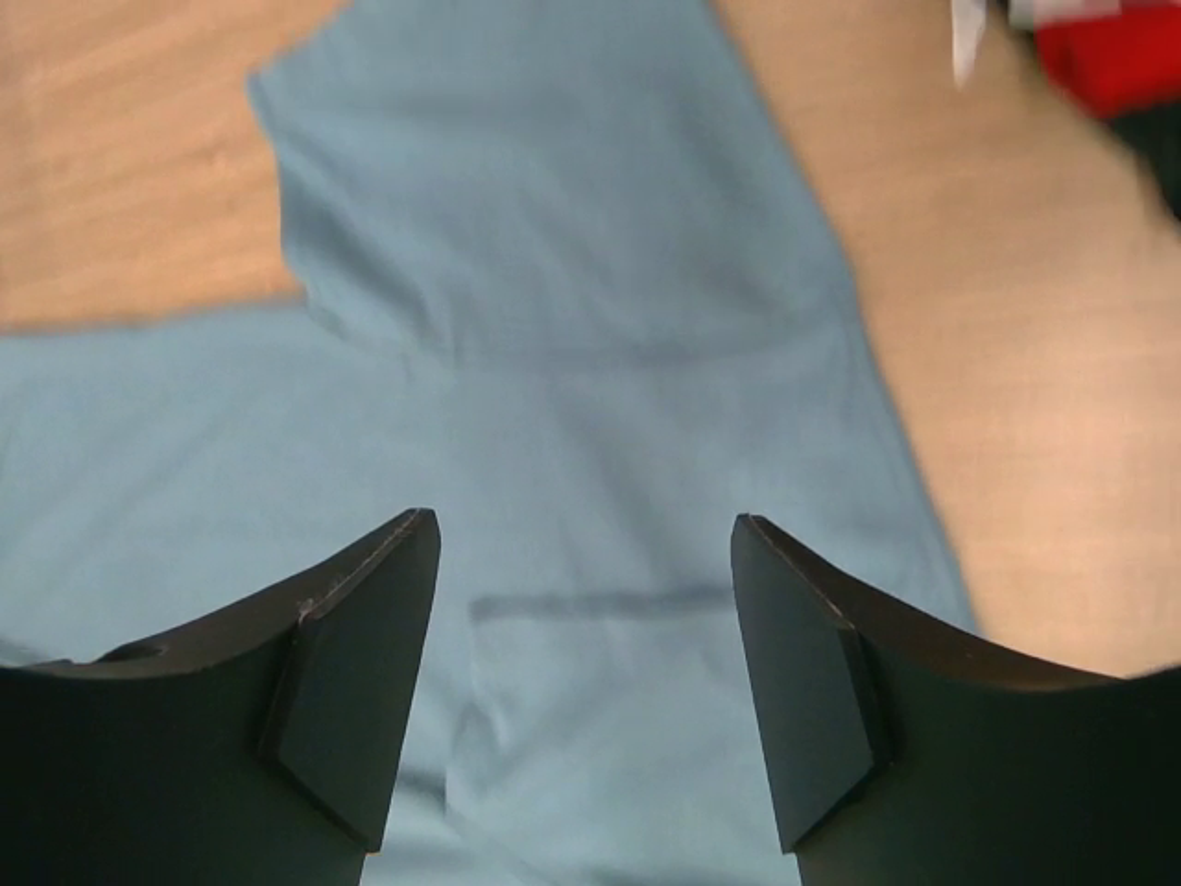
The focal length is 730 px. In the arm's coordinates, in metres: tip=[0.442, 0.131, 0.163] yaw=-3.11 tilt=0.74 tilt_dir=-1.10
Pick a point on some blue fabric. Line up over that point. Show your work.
Blue fabric: at (576, 336)
Spot straight below the gripper: (721, 415)
Gap right in the picture ≈ -0.060 m
Gap up in the picture ≈ 0.029 m
Picture right, in the arm's axes = (cos(yaw), sin(yaw)) = (cos(-3.11), sin(-3.11)) = (-1.000, -0.032)
Picture up, in the arm's axes = (-sin(yaw), cos(yaw)) = (0.032, -1.000)
Move = gap right * picture right + gap up * picture up = -0.060 * (-1.000, -0.032) + 0.029 * (0.032, -1.000) = (0.061, -0.027) m
Target = tip + move = (0.442, 0.131) + (0.061, -0.027) = (0.503, 0.104) m
Length of the move = sqrt(0.061^2 + (-0.027)^2) = 0.067 m
Lined up before moving (within 0.02 m)? 0.067 >= 0.02, so no
